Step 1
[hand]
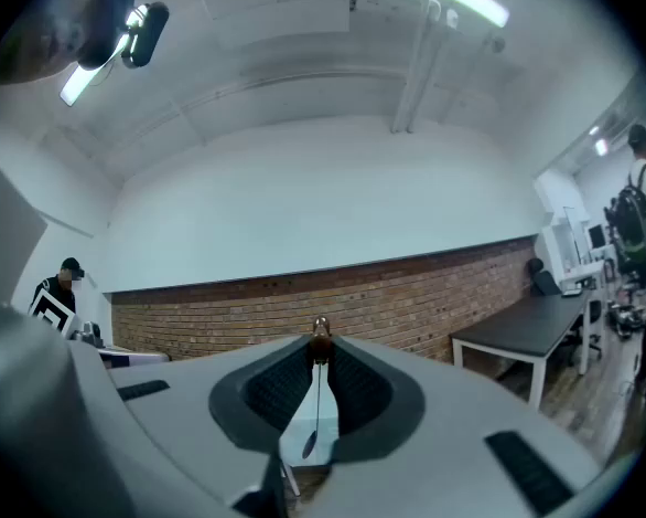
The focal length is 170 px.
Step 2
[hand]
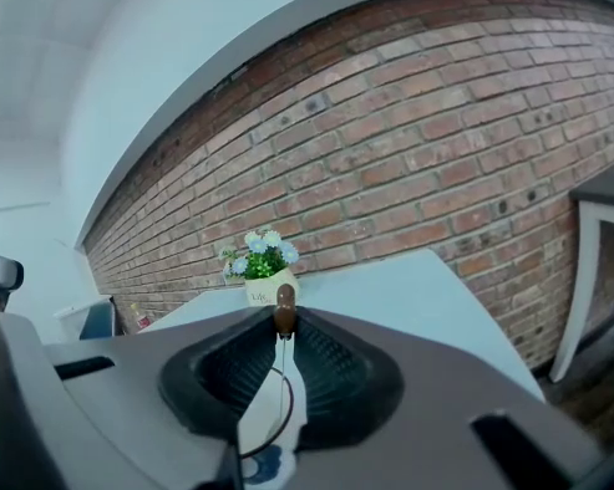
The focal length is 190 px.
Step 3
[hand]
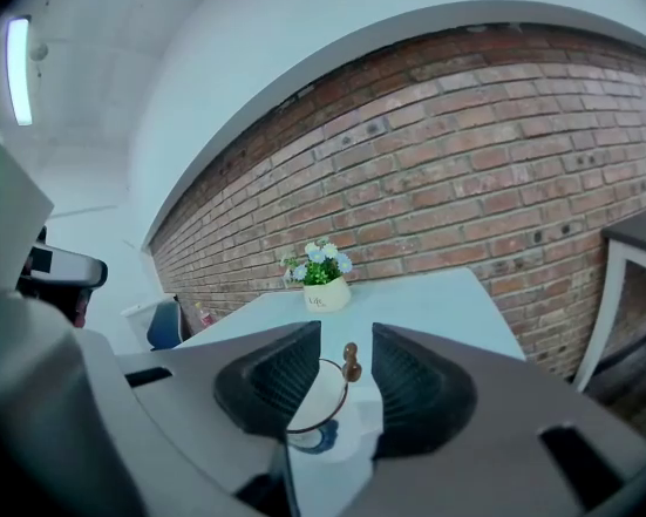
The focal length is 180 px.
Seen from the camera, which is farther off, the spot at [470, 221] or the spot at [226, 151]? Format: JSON {"result": "spot at [226, 151]"}
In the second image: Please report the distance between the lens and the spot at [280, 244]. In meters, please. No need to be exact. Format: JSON {"result_m": 0.4}
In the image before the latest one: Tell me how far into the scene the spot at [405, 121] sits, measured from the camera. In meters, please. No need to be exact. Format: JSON {"result_m": 0.4}
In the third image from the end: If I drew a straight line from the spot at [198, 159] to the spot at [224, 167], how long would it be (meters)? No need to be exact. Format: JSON {"result_m": 0.5}
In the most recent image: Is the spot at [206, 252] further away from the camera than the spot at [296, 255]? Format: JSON {"result": true}
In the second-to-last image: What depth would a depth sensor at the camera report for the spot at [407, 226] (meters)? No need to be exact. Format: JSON {"result_m": 0.4}
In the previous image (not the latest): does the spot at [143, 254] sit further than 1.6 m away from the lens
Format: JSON {"result": false}
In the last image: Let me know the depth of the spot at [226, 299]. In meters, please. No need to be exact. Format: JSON {"result_m": 1.0}
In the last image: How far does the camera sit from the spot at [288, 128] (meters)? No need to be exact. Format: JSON {"result_m": 0.5}
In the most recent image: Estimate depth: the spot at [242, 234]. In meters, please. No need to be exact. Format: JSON {"result_m": 0.8}
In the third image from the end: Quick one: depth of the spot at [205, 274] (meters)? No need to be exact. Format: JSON {"result_m": 1.1}
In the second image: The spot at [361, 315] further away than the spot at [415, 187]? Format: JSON {"result": false}
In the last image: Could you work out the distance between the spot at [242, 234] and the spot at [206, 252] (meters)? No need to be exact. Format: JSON {"result_m": 0.4}
